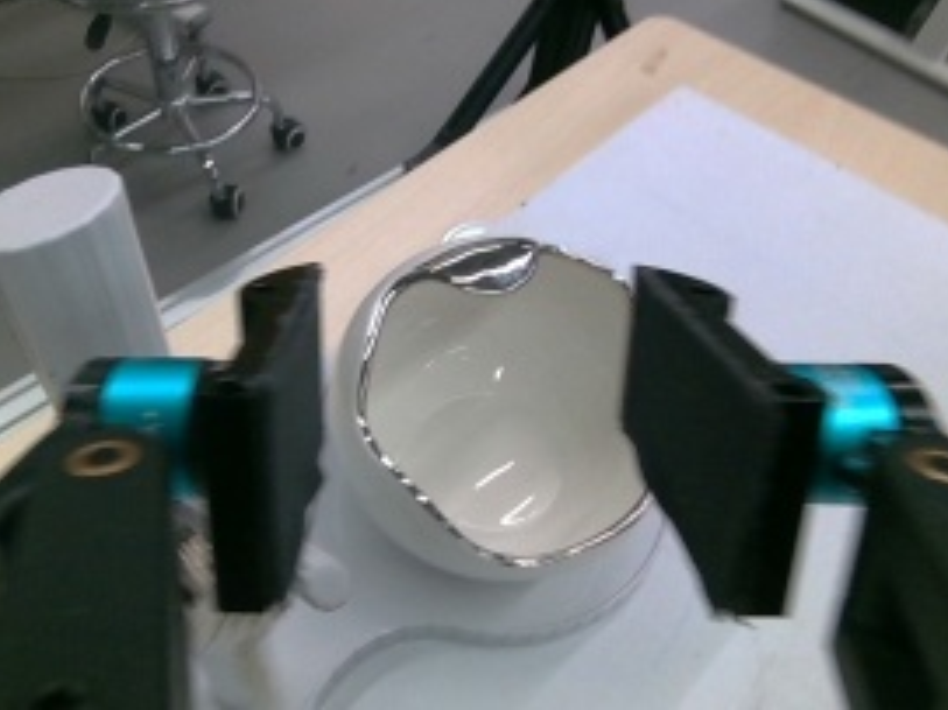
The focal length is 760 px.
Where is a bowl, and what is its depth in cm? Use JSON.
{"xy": [487, 459], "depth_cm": 34.4}
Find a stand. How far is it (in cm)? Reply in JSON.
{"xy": [575, 5], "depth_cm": 129.3}
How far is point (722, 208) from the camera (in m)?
0.49
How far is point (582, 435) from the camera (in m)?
0.32
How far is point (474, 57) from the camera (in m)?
1.73
